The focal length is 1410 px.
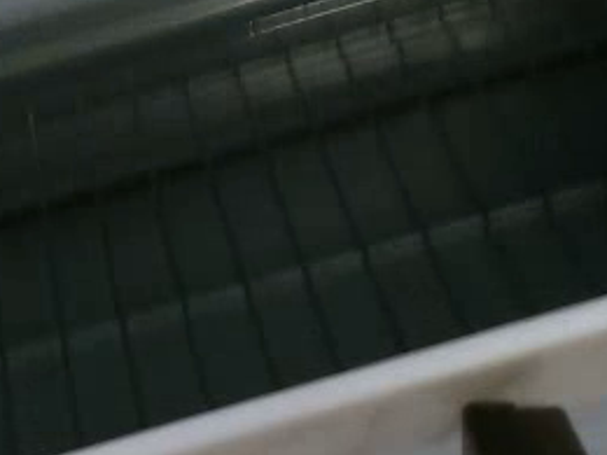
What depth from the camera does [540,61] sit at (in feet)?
1.683

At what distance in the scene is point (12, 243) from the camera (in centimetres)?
49.5

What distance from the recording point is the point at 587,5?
528 millimetres

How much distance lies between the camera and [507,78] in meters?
0.511

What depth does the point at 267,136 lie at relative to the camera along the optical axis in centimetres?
51.2

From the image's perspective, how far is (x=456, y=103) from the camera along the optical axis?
0.506 m

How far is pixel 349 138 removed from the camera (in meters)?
0.504

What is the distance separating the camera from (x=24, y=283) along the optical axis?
481 millimetres
